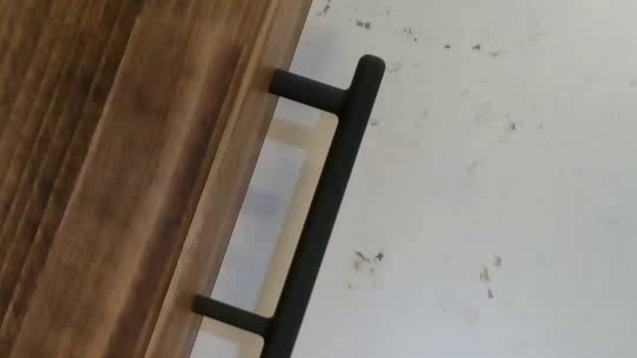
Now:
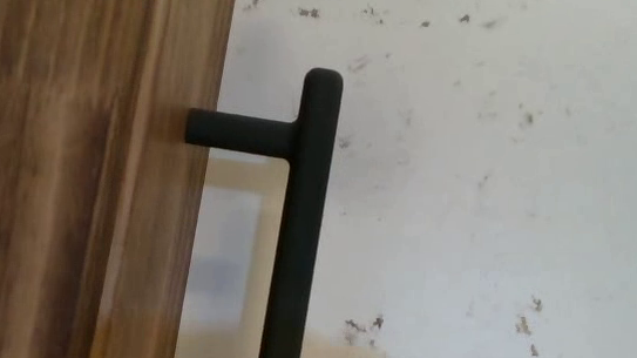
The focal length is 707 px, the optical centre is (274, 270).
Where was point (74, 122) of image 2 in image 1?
[218, 49]
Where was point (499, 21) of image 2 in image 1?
[501, 53]
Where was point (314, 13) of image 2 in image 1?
[367, 25]
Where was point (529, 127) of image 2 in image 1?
[512, 132]
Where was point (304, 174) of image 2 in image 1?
[347, 128]
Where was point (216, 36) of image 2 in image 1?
[297, 26]
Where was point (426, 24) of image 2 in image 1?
[448, 46]
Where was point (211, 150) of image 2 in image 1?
[275, 112]
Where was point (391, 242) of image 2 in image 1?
[398, 200]
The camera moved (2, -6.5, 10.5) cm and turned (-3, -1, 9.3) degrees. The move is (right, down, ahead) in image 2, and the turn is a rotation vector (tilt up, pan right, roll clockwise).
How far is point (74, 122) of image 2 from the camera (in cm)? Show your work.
In image 1: (218, 49)
Lens distortion: small
With the camera's turn undone = (218, 49) rotated by (3, 1, -9.3) degrees = (191, 19)
Parallax in x = 191 - 74 = 117 px
Pixels from centre = 191 - 274 = -83 px
Depth = (focal length * move right - pixels from centre * move ahead) / parallax = (707 * 2 - (-83) * 10.5) / 117 = (1414 - (-871.5)) / 117 = 2285.5 / 117 = 19.5 cm
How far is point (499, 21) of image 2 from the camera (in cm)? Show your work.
In image 1: (501, 53)
Lens distortion: small
With the camera's turn undone = (501, 53) rotated by (3, 1, -9.3) degrees = (477, -25)
Parallax in y = -25 - 21 = -46 px
Pixels from centre = -25 - 270 = -295 px
Depth = (focal length * move down - pixels from centre * move ahead) / parallax = (707 * (-6.5) - (-295) * 10.5) / (-46) = (-4595.5 - (-3097.5)) / (-46) = -1498 / (-46) = 32.6 cm
